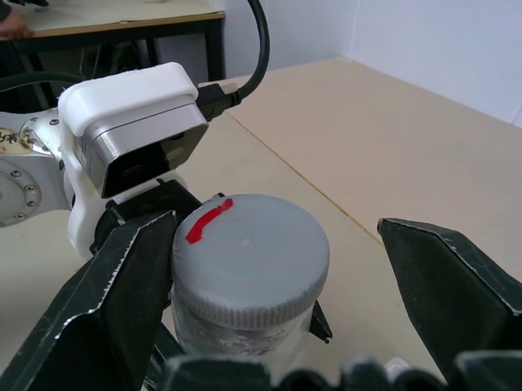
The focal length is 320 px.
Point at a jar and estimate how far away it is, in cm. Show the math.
Position in the image: (250, 254)
Edges: (222, 353), (268, 196)
Apparent span = sqrt((268 - 222)^2 + (353 - 196)^2) = 164 px
True span: about 5.1 cm
Distance from the camera = focal length * true span / apparent span = 320 * 5.1 / 164 = 10.0 cm
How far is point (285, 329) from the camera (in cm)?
8.9
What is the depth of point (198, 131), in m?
0.12
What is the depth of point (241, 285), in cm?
8.5
